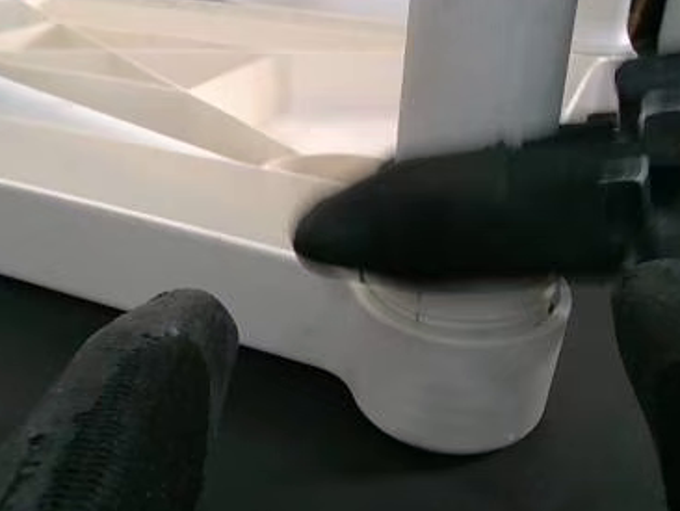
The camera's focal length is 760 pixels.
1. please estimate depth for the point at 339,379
Roughly 245 mm.
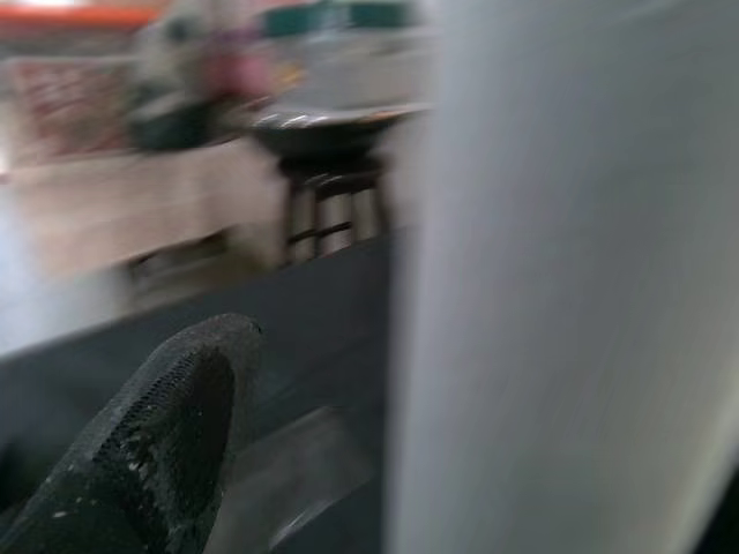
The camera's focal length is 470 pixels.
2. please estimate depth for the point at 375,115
Roughly 897 mm.
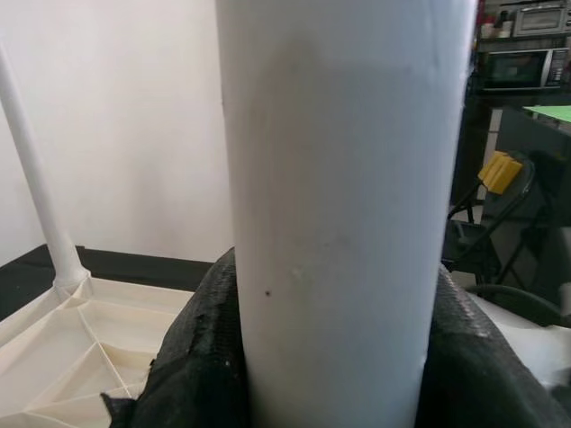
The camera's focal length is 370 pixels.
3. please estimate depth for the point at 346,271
Roughly 53 mm.
